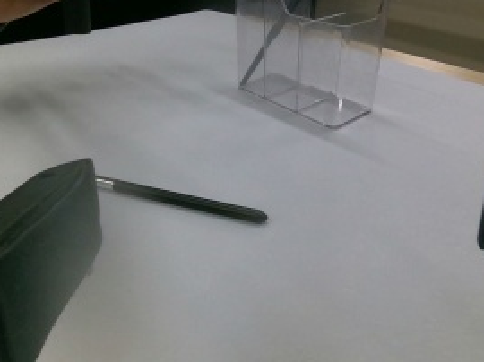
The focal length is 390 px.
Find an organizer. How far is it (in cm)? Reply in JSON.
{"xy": [312, 29], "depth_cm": 30.2}
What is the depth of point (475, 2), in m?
1.338
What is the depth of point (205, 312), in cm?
17.8
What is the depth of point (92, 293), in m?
0.188
